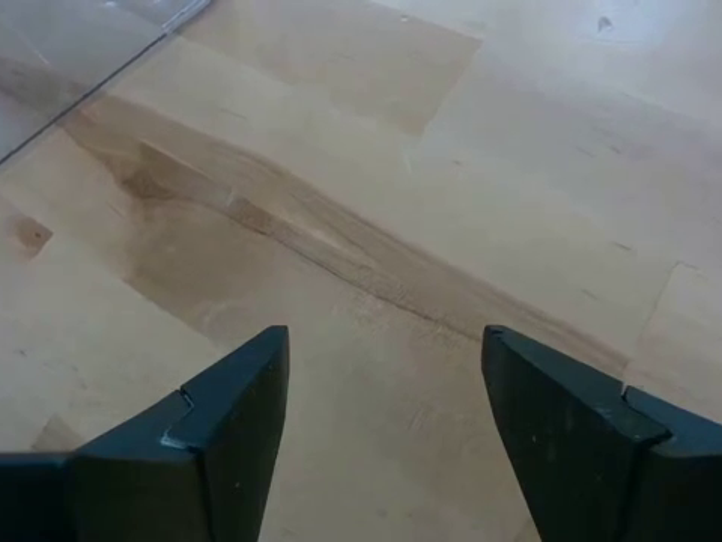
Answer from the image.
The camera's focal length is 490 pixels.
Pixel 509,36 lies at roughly 166 mm from the camera.
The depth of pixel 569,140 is 151 mm.
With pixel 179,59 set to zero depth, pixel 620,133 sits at -35 mm.
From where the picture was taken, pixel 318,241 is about 153 mm away.
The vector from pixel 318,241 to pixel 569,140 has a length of 83 mm.
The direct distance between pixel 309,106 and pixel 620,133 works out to 100 mm.
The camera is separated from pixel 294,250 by 153 mm.
